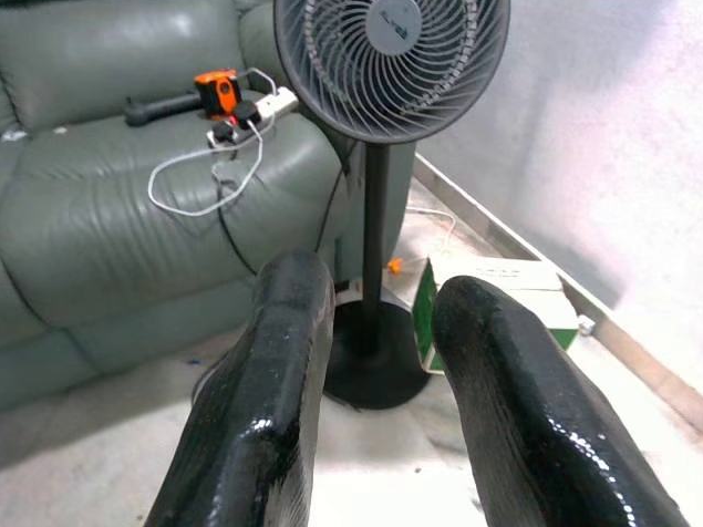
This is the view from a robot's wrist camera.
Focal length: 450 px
In this image, the depth of pixel 281,352 is roughly 6.2 centimetres.
The camera is separated from pixel 627,64 by 82.5 centimetres.
The camera depth at pixel 60,133 is 95.7 centimetres.
The camera sees pixel 220,109 at a depth of 95.8 centimetres.
